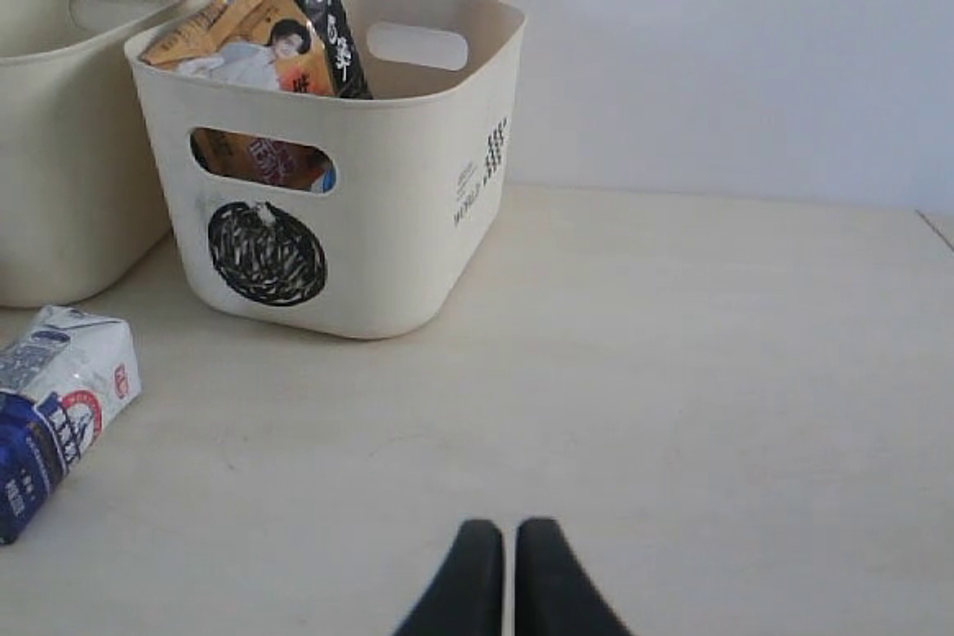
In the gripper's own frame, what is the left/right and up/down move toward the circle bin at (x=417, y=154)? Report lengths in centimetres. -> left: 4.7 cm / up: 2.8 cm
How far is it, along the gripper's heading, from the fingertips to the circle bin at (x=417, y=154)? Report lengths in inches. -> approx. 12.0 in
